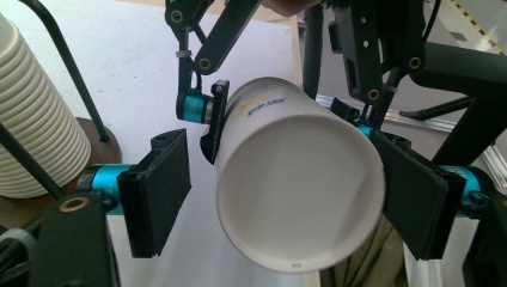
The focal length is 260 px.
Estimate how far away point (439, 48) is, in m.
0.309
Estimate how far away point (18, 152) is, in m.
0.141
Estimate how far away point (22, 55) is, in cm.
14.7
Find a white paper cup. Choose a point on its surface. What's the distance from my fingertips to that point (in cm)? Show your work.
Where the fingertips would meet: at (275, 160), depth ≈ 11.4 cm
White paper cup: at (300, 170), depth ≈ 7.9 cm
Ahead = object depth − fingertip depth = 7.9 − 11.4 = -3.5 cm
Right of the fingertips ≈ 0.5 cm
Down from the fingertips ≈ 0.1 cm
Distance = √(ahead² + right² + down²) = √((-3.5)² + 0.5² + 0.1²) = 3.5 cm
